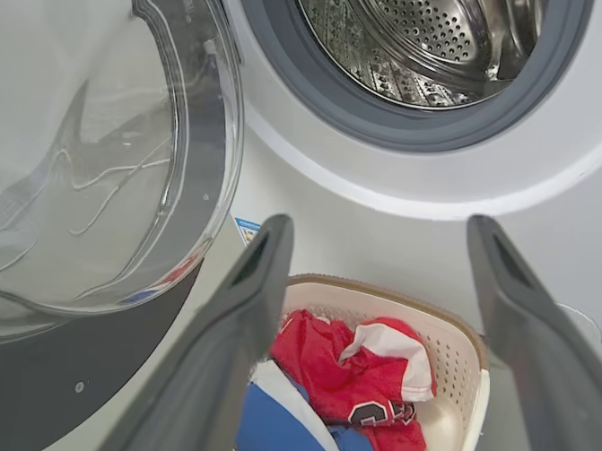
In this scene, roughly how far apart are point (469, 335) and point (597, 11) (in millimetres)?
335

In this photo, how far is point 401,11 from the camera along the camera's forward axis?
74.4 cm

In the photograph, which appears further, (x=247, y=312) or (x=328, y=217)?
(x=328, y=217)

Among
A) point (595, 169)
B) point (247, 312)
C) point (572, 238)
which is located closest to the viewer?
point (247, 312)

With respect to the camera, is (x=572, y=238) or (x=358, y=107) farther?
(x=358, y=107)

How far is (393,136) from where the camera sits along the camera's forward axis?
1.565ft

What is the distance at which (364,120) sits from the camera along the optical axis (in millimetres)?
491

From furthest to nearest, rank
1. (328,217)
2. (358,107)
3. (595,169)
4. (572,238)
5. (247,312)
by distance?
(328,217), (358,107), (572,238), (595,169), (247,312)

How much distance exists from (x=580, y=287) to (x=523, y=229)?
9.9cm

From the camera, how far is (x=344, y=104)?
506 millimetres

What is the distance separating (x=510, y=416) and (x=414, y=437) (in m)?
0.131

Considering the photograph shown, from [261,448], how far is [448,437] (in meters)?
0.231

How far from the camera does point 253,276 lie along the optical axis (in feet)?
0.298

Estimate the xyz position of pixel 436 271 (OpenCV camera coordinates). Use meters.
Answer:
(0.173, 0.058, 0.555)

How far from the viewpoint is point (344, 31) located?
0.730m

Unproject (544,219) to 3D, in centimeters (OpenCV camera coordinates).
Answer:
(24.3, -0.6, 41.4)

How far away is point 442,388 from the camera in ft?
1.829

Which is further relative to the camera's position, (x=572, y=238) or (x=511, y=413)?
(x=511, y=413)

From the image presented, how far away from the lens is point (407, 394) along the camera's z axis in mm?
522

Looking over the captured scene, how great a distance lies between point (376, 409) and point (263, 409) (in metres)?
0.128

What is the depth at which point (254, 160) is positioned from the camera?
607 millimetres

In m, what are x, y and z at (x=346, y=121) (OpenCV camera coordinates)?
(0.052, -0.120, 0.502)
